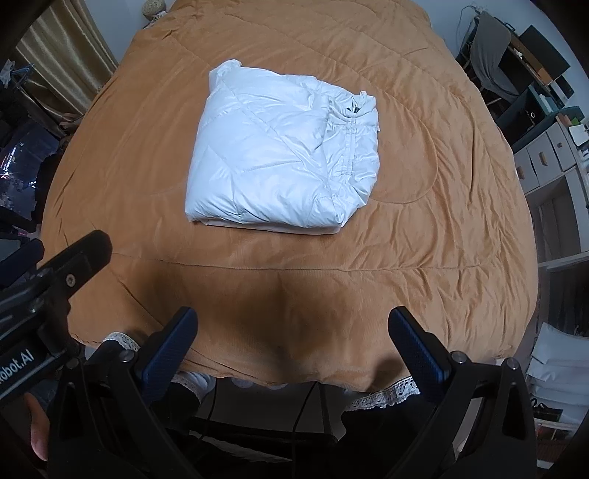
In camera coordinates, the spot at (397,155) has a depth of 41.4 cm.
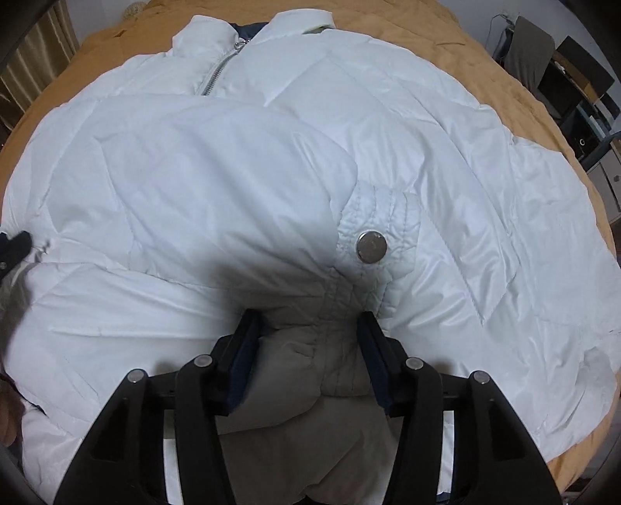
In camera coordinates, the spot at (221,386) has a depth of 6.8 cm.
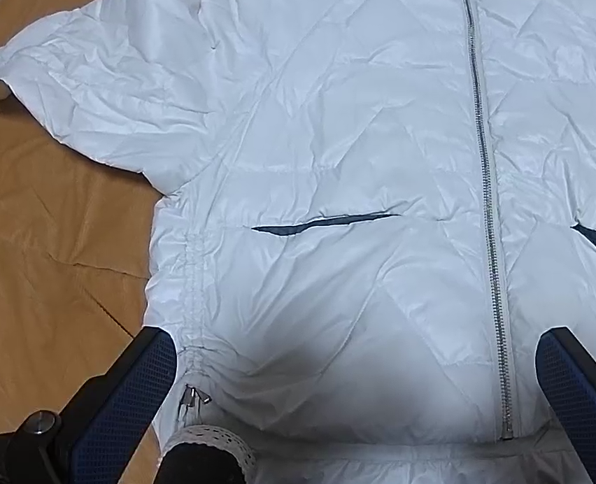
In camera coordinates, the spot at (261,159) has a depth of 43.7 cm.
